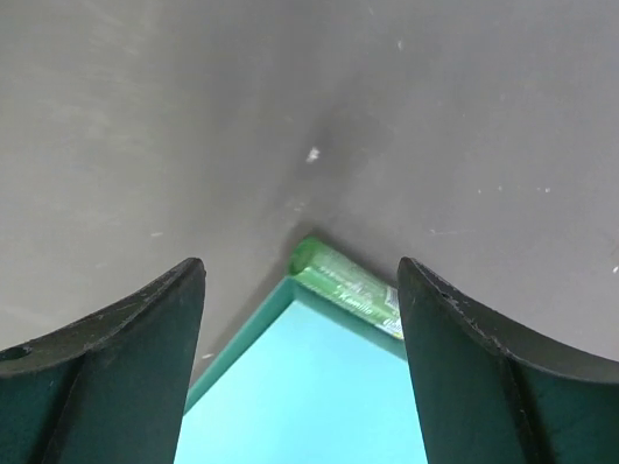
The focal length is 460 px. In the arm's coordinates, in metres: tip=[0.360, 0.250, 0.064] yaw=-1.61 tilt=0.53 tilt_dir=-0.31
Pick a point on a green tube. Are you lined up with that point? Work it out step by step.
Green tube: pixel (321, 268)
Where the gripper would land: (286, 217)
Offset right in the picture ≈ 0.012 m
Offset up in the picture ≈ -0.016 m
Picture right, in the arm's axes = (cos(yaw), sin(yaw)) = (cos(-1.61), sin(-1.61)) = (-0.039, -0.999)
Picture up, in the arm's axes = (-sin(yaw), cos(yaw)) = (0.999, -0.039)
Move = offset right × picture right + offset up × picture up = 0.012 × (-0.039, -0.999) + (-0.016) × (0.999, -0.039) = (-0.016, -0.011) m
Goal = tip + move = (0.360, 0.250) + (-0.016, -0.011) = (0.344, 0.239) m
Length of the move = √((-0.016)² + (-0.011)²) = 0.019 m
Lined up (within 0.02 m)? 0.019 < 0.02, so yes
